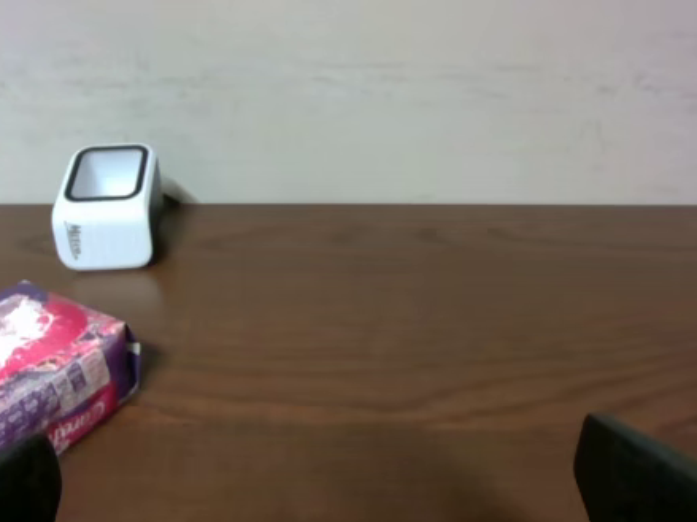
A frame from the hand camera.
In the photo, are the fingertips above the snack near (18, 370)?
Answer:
No.
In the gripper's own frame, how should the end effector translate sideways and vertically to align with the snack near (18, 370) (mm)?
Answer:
It's 158 mm left and 89 mm down in the gripper's frame.
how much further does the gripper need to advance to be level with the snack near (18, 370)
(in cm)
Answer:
16.3 cm or so.
